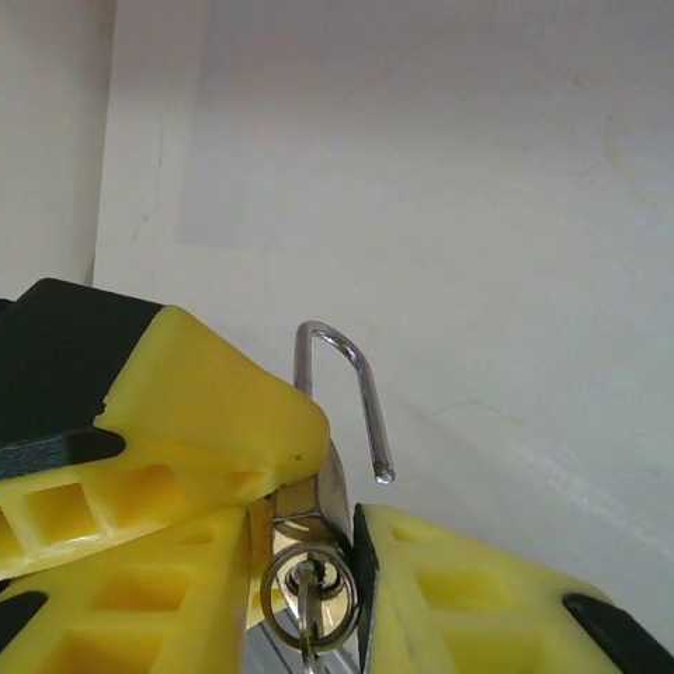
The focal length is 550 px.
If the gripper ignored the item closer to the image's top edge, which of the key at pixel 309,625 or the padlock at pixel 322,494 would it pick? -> the key
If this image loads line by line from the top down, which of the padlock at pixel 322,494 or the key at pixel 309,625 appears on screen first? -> the padlock
